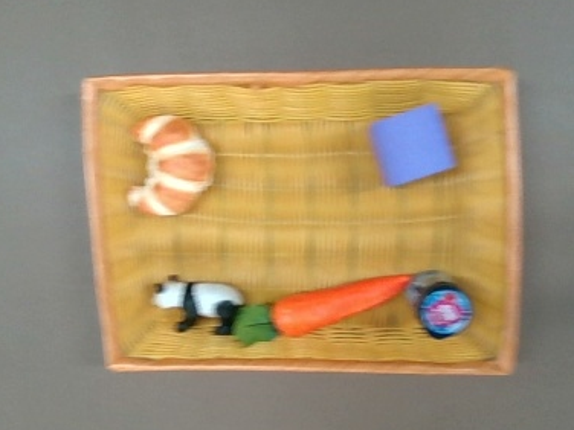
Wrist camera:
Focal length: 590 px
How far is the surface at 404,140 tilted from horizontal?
approximately 8°
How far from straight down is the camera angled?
approximately 4°
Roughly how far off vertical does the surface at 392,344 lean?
approximately 25°
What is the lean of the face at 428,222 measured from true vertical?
approximately 89°
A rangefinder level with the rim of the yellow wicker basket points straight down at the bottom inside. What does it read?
approximately 6.4 cm
